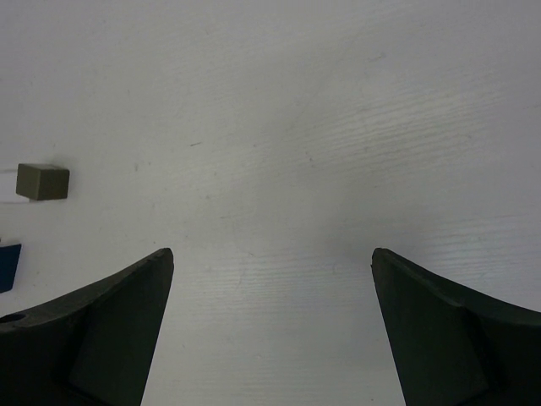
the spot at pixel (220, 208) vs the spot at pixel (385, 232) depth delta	1.6 inches
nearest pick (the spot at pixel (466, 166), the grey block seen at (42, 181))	the spot at pixel (466, 166)
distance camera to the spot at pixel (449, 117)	8.0 inches
